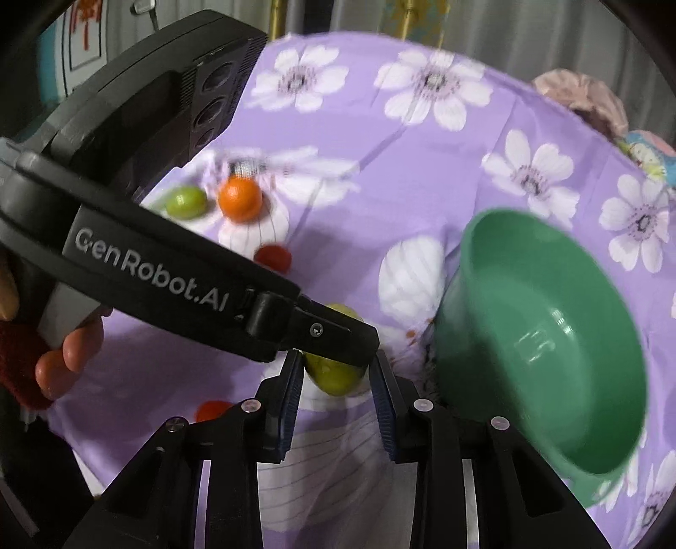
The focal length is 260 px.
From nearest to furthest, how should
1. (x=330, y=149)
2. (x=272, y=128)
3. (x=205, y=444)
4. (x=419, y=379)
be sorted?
(x=205, y=444) < (x=419, y=379) < (x=330, y=149) < (x=272, y=128)

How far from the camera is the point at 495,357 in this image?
0.09 metres

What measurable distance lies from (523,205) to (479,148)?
0.17 m

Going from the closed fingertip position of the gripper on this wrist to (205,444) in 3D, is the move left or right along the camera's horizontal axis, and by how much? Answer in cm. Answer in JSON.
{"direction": "left", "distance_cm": 4.0}

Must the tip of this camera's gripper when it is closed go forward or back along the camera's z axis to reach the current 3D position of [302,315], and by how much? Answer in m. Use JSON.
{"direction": "back", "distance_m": 0.054}

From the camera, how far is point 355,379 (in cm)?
11.1

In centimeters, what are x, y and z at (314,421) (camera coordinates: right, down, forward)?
(-1.3, 7.3, 13.2)

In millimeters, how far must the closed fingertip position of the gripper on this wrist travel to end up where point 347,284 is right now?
77

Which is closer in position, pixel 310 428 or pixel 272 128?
pixel 310 428

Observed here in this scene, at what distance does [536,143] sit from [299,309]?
1.988ft

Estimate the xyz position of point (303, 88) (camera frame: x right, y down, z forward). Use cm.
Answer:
(-8.1, -48.5, 48.6)

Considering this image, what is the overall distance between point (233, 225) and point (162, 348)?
136 mm

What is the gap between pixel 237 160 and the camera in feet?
0.85

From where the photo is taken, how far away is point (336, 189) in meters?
0.23

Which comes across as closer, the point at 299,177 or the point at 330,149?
the point at 299,177

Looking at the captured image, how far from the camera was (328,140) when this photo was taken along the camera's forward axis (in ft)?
1.22

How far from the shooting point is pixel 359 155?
1.123ft

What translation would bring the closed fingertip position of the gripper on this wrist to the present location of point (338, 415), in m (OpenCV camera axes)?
(0.000, 0.032, 0.001)

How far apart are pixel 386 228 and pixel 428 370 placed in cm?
12.6

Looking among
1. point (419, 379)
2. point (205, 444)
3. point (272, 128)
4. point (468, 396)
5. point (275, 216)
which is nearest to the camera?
point (205, 444)

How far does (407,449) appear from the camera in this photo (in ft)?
0.21

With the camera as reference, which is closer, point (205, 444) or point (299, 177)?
point (205, 444)

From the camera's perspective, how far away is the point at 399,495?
0.10m

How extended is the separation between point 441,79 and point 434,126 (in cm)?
12.3

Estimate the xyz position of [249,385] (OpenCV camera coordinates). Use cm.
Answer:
(-5.4, 5.9, 14.6)

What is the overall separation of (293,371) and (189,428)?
0.155 feet

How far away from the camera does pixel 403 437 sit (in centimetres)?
6.6
